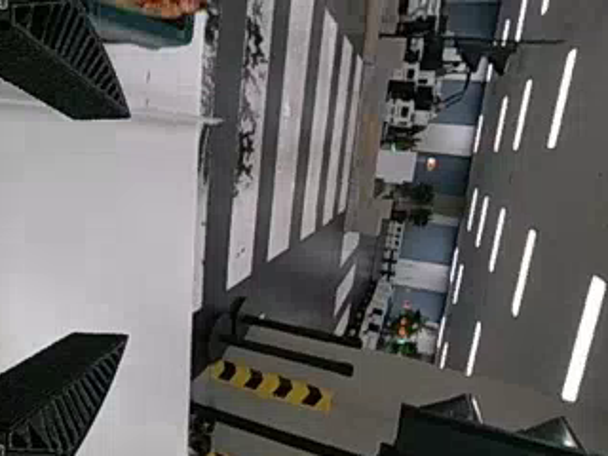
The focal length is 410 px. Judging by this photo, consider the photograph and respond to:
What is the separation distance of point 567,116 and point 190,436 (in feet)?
18.47

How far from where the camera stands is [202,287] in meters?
2.38

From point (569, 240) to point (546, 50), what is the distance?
396.7cm

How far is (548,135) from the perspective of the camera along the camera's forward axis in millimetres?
6117

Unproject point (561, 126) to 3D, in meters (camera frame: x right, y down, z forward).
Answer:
(3.329, -1.325, 5.545)

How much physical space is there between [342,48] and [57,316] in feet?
15.93

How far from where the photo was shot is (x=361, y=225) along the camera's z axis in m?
6.87

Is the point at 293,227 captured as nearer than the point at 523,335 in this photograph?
Yes

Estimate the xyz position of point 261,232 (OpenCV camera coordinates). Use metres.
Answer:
(-0.336, 0.036, 3.175)

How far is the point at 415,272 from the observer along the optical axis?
15.35 meters

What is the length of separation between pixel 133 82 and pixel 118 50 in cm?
4.3

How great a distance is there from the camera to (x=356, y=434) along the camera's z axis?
2.44 metres

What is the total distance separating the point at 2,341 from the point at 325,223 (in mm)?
5027

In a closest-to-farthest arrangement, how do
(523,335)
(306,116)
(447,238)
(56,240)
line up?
(56,240) < (306,116) < (523,335) < (447,238)

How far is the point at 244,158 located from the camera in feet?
8.71

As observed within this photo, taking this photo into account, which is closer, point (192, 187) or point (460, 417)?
point (192, 187)

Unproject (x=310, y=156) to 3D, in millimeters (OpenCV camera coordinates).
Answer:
(58, -722, 4178)

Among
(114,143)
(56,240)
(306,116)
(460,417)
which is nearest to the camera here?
(56,240)

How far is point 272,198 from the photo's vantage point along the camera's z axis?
3275 mm

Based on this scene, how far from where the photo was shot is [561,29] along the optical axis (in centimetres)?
625.5

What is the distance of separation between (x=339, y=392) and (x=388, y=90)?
754.2 centimetres

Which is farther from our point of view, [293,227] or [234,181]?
[293,227]

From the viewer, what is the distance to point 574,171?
4817 mm
